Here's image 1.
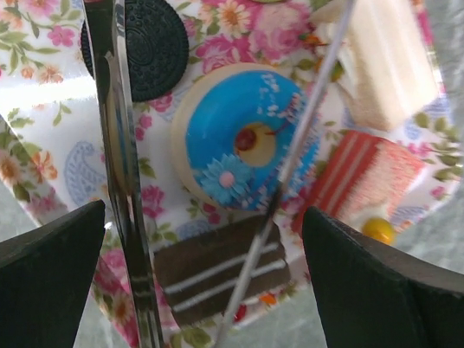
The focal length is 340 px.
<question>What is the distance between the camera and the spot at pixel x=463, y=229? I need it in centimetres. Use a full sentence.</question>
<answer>The range from the camera to the spot at pixel x=463, y=229 is 23.8 centimeters.</answer>
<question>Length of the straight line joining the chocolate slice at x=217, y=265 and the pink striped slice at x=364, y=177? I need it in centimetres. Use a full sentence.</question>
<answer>The chocolate slice at x=217, y=265 and the pink striped slice at x=364, y=177 are 8.1 centimeters apart.</answer>
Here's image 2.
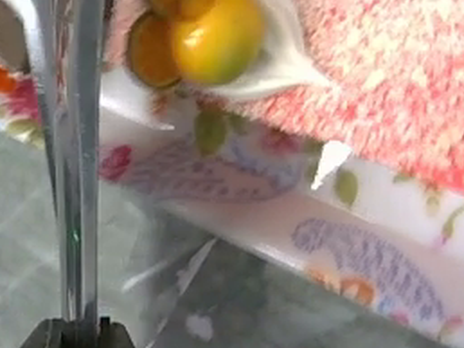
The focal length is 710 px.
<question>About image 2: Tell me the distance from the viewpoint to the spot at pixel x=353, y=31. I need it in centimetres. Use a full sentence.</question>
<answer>The camera sees the spot at pixel x=353, y=31 at a depth of 10.5 centimeters.</answer>
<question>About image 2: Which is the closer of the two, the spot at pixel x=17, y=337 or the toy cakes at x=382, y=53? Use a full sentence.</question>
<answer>Of the spot at pixel x=17, y=337 and the toy cakes at x=382, y=53, the lower depth value goes to the toy cakes at x=382, y=53.</answer>
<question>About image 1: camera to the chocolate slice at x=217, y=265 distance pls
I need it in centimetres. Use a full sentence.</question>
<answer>Looking through the camera, the chocolate slice at x=217, y=265 is about 16.2 centimeters away.</answer>
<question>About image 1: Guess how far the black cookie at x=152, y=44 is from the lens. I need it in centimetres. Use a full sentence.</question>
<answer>Judging by eye, the black cookie at x=152, y=44 is 14.2 centimeters from the camera.</answer>
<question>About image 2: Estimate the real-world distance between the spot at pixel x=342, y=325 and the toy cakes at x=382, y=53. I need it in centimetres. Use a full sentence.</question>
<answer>The toy cakes at x=382, y=53 lie at a distance from the spot at pixel x=342, y=325 of about 7.1 centimeters.</answer>
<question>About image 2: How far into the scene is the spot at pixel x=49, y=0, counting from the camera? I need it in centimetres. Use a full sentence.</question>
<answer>The spot at pixel x=49, y=0 appears at a camera distance of 12.2 centimeters.</answer>
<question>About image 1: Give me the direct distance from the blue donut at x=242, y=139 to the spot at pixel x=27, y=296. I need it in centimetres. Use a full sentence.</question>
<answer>As the crow flies, the blue donut at x=242, y=139 to the spot at pixel x=27, y=296 is 9.8 centimeters.</answer>
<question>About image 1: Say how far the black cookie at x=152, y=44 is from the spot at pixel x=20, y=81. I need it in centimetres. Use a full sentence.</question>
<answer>The vector from the black cookie at x=152, y=44 to the spot at pixel x=20, y=81 has a length of 6.2 centimeters.</answer>
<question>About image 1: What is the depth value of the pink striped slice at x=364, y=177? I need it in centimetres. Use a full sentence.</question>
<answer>The camera sees the pink striped slice at x=364, y=177 at a depth of 16.3 centimeters.</answer>
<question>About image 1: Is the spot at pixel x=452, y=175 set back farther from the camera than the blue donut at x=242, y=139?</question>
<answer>Yes.</answer>
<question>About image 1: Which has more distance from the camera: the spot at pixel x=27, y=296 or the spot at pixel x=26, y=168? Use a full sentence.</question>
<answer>In terms of distance to the camera, between the spot at pixel x=26, y=168 and the spot at pixel x=27, y=296 the larger belongs to the spot at pixel x=26, y=168.</answer>
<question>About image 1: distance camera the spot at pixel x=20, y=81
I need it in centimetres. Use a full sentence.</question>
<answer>The depth of the spot at pixel x=20, y=81 is 14.4 centimeters.</answer>
